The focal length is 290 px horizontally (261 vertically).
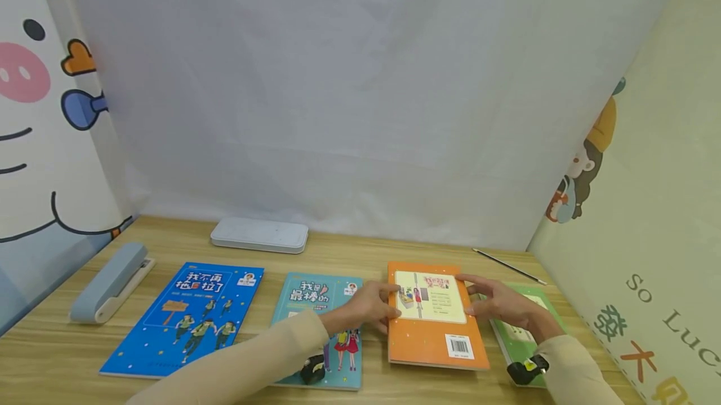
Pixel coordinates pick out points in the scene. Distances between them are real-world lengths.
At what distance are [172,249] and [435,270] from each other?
0.562 metres

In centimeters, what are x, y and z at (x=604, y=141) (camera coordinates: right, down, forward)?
(50.3, -14.6, 60.4)

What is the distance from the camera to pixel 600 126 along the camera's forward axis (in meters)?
0.615

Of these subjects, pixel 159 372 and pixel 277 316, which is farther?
pixel 277 316

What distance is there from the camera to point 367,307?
1.421 feet

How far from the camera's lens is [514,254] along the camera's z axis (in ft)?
2.549

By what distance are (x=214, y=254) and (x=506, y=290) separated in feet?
1.914

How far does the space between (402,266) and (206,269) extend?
39.8 cm

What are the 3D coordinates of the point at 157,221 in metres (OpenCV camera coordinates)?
(-0.491, 0.046, 0.676)

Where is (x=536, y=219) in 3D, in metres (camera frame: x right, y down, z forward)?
(0.446, 0.047, 0.746)

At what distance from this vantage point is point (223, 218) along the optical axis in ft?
2.226

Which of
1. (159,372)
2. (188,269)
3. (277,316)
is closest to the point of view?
(159,372)

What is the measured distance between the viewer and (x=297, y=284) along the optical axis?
56.4 centimetres

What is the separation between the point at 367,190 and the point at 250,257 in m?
0.310

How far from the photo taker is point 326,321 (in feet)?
1.315

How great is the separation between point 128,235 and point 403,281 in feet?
2.018

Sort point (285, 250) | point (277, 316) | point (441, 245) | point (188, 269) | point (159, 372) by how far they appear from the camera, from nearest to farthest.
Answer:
point (159, 372)
point (277, 316)
point (188, 269)
point (285, 250)
point (441, 245)

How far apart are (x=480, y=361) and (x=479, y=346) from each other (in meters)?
0.025

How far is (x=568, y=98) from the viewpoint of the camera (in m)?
0.596

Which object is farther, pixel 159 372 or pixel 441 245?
pixel 441 245

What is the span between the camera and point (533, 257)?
77.2 cm

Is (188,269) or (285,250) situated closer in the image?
(188,269)

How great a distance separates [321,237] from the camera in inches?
28.39
